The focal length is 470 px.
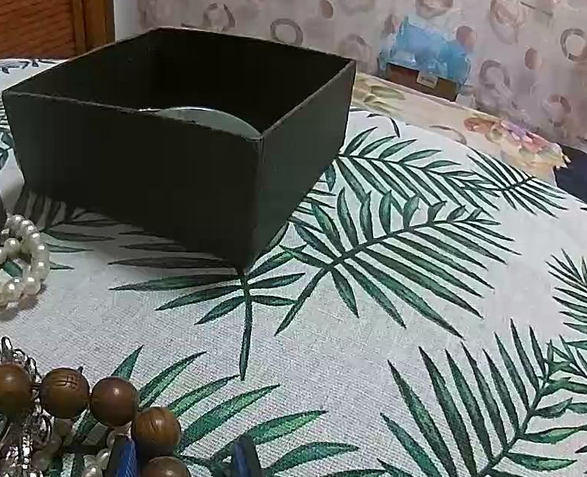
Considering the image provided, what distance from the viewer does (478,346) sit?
6.71 inches

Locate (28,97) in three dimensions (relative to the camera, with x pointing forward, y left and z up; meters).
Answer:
(0.171, 0.107, 0.066)

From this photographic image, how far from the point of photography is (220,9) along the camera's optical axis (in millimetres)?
2041

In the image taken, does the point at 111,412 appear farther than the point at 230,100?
No

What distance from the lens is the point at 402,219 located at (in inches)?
9.03

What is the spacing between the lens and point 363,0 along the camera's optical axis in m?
1.867

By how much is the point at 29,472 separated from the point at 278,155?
0.429 feet

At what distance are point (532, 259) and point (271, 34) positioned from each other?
2079mm

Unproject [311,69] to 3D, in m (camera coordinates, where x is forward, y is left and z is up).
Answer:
(0.250, -0.014, 0.094)

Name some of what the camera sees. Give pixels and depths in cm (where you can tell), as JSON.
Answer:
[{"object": "palm-leaf cloth", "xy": [452, 358], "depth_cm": 16.4}, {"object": "brown wooden bead bracelet", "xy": [65, 396]}]

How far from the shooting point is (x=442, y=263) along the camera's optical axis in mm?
207

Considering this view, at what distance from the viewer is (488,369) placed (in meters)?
0.163

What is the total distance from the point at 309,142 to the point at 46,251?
0.388ft

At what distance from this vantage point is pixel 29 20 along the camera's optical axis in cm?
102.5

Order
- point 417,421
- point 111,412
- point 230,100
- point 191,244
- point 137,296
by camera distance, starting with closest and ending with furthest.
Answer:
point 111,412 → point 417,421 → point 137,296 → point 191,244 → point 230,100

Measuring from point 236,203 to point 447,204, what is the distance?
0.136m

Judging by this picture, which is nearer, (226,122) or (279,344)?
(279,344)

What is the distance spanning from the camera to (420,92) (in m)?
1.320
